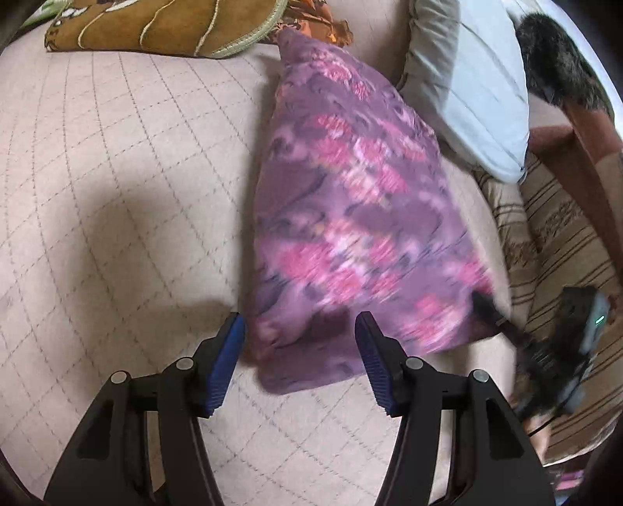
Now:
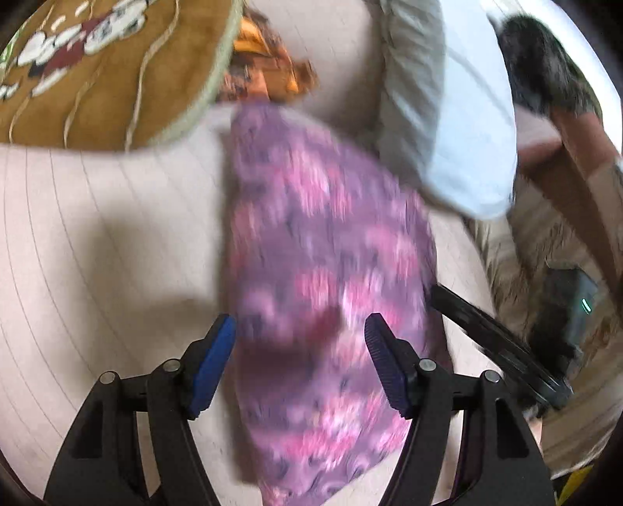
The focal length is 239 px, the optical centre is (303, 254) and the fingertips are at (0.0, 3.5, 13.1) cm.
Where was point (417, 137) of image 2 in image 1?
[434, 82]
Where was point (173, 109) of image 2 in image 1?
[239, 32]
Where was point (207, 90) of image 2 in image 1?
[266, 25]
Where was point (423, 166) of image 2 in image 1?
[439, 103]
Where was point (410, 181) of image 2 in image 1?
[428, 119]
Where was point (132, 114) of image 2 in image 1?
[206, 27]
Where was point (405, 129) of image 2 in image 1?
[424, 75]
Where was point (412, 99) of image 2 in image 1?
[430, 54]
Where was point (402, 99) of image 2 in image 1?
[422, 54]
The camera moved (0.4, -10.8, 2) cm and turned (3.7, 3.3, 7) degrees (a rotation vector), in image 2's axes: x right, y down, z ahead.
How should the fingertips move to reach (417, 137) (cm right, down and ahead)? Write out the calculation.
Match in image 1: (434, 82)
Lens distortion: too large to triangulate
Depth by eye ≈ 23.6 cm
Right of the camera ≈ 13.5 cm
Down from the camera ≈ -13.9 cm
From the fingertips = (right, down, depth) - fingertips = (13.5, -13.9, 23.6) - (0.0, 3.5, 13.1) = (13.5, -17.4, 10.5) cm
Would closing now pinch that exact spot? no
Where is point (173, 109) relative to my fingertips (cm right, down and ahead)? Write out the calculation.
Match in image 1: (239, 32)
Lens distortion: too large to triangulate
Depth by eye ≈ 17.6 cm
Right of the camera ≈ -12.7 cm
Down from the camera ≈ -14.2 cm
From the fingertips = (right, down, depth) - fingertips = (-12.7, -14.2, 17.6) - (0.0, 3.5, 13.1) = (-12.7, -17.7, 4.5) cm
Would closing now pinch that exact spot? no
